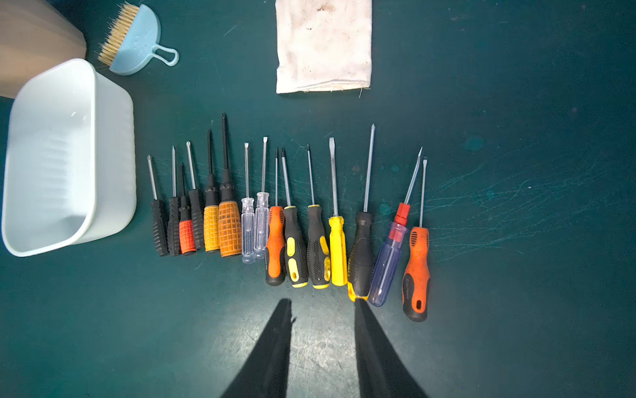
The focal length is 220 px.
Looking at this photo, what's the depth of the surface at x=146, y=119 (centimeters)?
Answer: 35.3 cm
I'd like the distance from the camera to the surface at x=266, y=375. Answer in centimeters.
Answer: 6.2 cm
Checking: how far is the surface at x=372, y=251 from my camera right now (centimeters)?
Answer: 25.6 cm
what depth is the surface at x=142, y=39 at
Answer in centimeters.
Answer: 37.2 cm
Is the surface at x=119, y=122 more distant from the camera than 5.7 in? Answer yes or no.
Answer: yes
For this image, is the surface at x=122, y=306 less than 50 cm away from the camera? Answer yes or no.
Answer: yes
